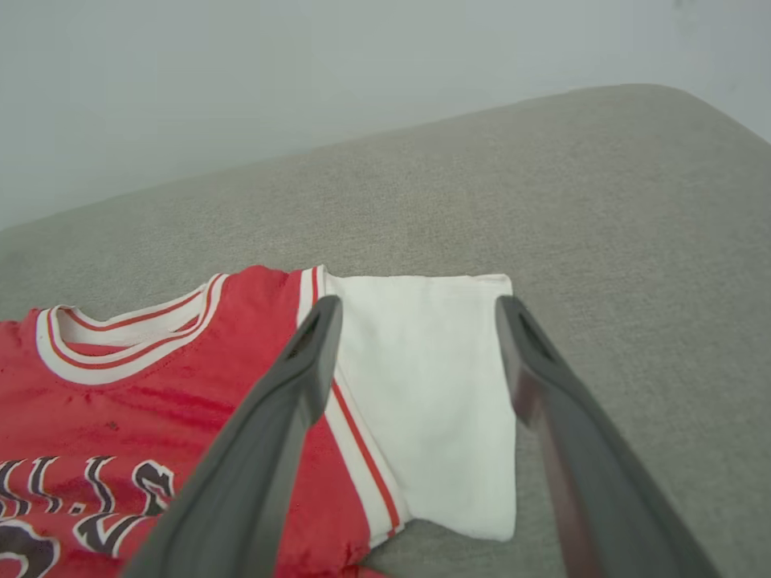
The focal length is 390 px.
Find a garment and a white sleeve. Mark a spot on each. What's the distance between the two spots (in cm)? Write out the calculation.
Garment: at (73, 406), depth ≈ 22.2 cm
White sleeve: at (419, 366), depth ≈ 20.8 cm
Difference in the image plane ≈ 20.5 cm
Depth difference = 22.2 - 20.8 = 1.4 cm
Distance = sqrt(difference in the image plane^2 + depth difference^2) = sqrt(20.5^2 + 1.4^2) = 20.5 cm
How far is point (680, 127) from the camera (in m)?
0.326
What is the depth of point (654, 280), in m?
0.221
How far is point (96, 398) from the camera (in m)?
0.223
